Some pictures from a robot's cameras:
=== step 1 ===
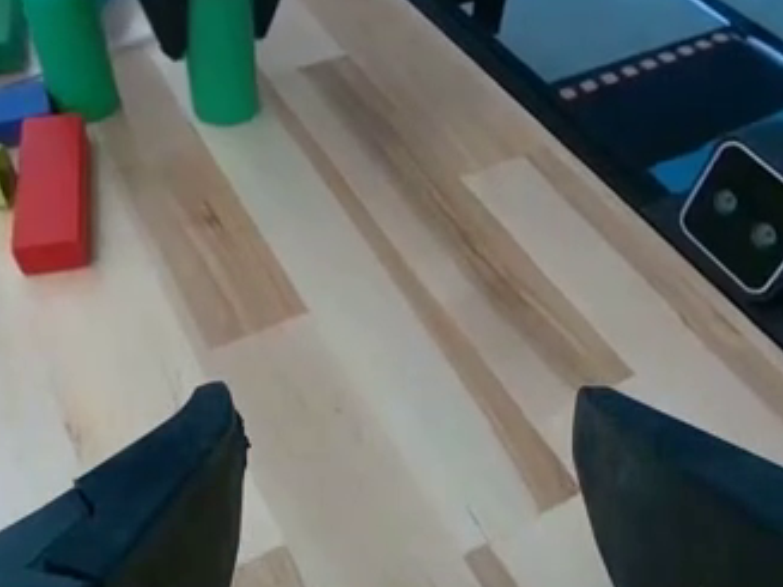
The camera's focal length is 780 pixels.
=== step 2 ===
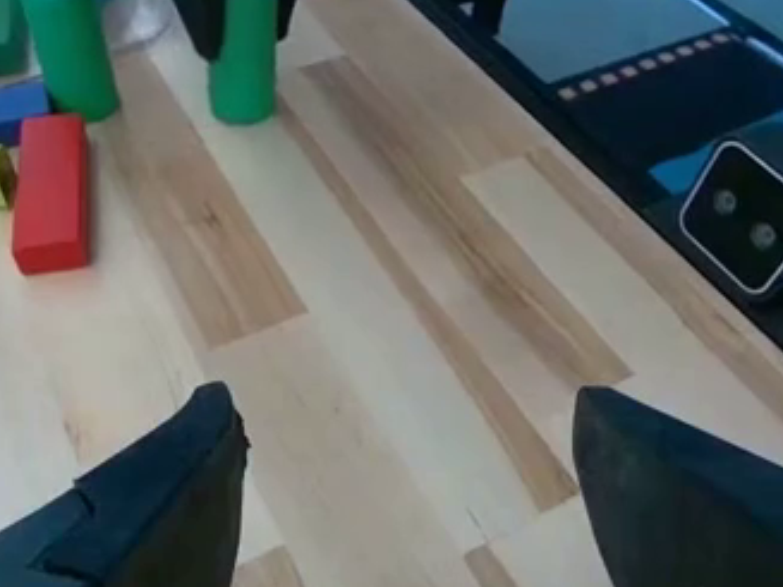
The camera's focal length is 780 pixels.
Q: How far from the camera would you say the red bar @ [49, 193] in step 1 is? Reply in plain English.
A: 0.291 m from the camera.
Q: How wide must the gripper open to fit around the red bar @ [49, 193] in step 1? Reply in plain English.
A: 0.028 m
